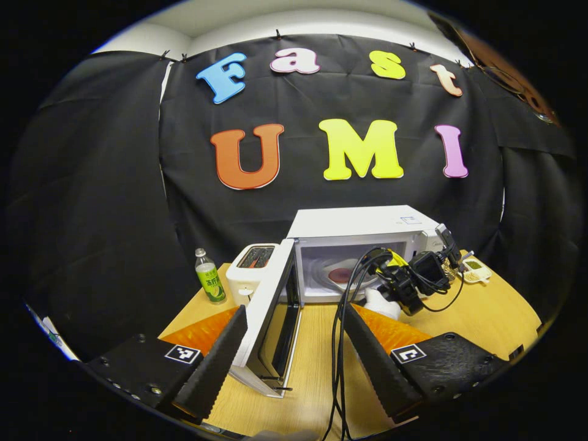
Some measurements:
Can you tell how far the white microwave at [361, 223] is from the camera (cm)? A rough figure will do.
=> I'd say 47 cm.
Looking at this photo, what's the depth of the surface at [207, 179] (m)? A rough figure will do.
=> Somewhere near 0.74 m.
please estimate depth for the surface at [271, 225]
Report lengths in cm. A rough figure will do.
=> It's roughly 78 cm from the lens.
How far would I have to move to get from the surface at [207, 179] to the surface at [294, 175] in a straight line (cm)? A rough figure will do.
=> Close to 36 cm.
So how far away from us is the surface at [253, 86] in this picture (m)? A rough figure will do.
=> Roughly 0.66 m from the viewpoint.
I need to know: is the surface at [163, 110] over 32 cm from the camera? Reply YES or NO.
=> YES
